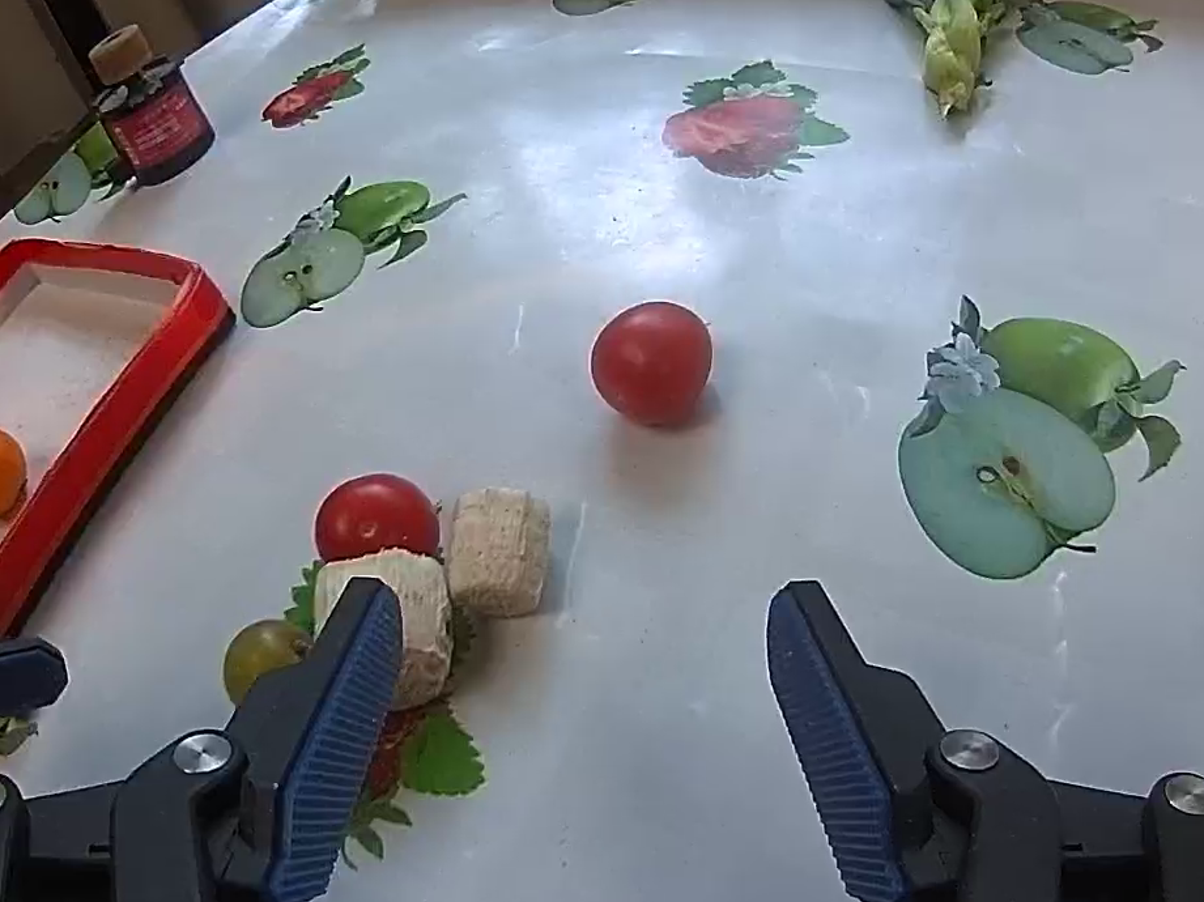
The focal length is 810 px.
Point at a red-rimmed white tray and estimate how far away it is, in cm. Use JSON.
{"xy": [69, 345], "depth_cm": 32.6}
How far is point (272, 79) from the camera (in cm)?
47.9
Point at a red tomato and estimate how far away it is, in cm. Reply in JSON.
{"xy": [650, 364], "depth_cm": 20.7}
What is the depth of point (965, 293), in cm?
22.9
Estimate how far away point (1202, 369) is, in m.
0.189
